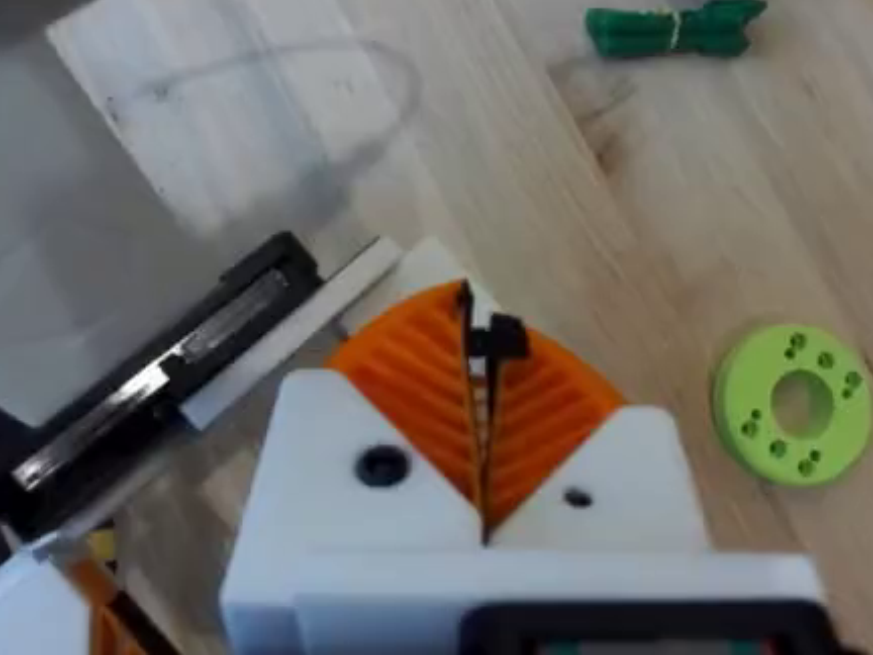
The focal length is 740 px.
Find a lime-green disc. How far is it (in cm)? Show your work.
Pixel: (791, 350)
Edge pixels: (793, 326), (793, 484)
Apparent size = 484 - 326 = 158 px
Actual size ≈ 8.6 cm
Distance = focal length * actual size / apparent size = 740 * 8.6 / 158 = 40.3 cm
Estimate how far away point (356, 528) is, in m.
0.125
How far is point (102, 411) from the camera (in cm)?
18.4
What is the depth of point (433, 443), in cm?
15.5
